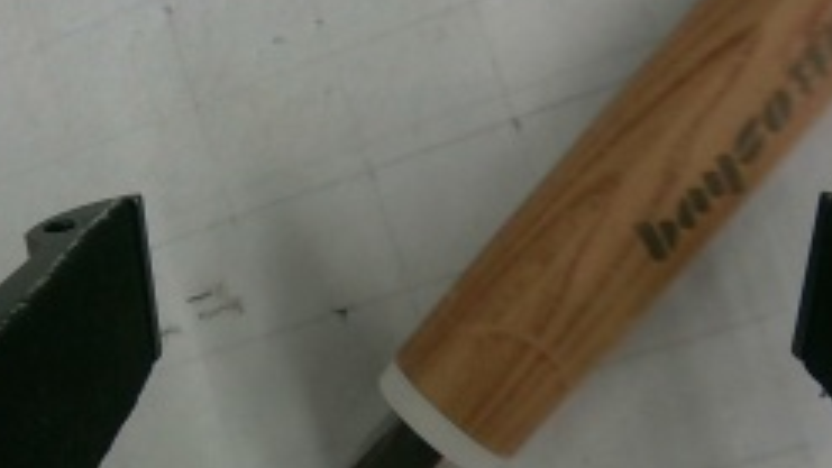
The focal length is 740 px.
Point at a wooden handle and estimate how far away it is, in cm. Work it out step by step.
Location: (793, 21)
Opposite edges: (665, 46), (784, 151)
Size in pixels = sqrt((784 - 665)^2 + (151 - 46)^2) = 159 px
True size: about 1.9 cm
Depth = focal length * true size / size in pixels = 740 * 1.9 / 159 = 8.8 cm
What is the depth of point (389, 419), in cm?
11.1
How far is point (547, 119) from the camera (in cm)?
10.8
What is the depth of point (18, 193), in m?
0.122
